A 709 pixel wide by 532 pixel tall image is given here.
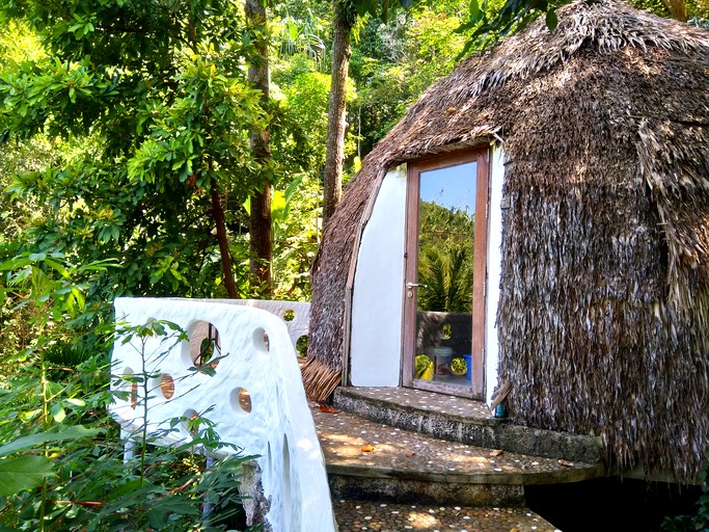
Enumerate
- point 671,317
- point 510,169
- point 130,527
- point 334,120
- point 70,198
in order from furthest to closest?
point 334,120 > point 70,198 > point 510,169 > point 671,317 > point 130,527

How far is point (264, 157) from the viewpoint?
7.67m

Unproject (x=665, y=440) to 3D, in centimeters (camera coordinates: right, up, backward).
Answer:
(193, -108, -362)

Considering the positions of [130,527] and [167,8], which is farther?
[167,8]

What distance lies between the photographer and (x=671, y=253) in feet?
11.9

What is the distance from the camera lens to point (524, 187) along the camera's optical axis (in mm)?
4160

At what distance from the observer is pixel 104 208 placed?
238 inches

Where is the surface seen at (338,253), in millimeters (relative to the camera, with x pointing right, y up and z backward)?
(-149, 125, -5617)

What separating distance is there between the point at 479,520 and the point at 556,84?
312 centimetres

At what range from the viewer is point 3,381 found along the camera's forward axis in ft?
8.55

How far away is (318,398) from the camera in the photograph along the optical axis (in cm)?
516

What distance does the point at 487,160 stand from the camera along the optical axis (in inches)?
184

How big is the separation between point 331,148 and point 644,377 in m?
6.29

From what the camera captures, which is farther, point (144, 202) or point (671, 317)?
point (144, 202)

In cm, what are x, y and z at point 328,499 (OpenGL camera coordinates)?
(-10, -91, -228)

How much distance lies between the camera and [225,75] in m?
6.90

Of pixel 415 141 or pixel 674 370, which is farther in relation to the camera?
pixel 415 141

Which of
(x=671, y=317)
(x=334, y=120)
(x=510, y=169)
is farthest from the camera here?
(x=334, y=120)

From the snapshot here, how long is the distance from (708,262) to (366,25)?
1533 cm

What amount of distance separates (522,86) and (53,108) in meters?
4.71

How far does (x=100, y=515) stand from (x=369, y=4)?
2.61 meters

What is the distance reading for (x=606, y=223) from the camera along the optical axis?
3873mm

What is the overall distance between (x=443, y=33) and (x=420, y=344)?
9.31 meters
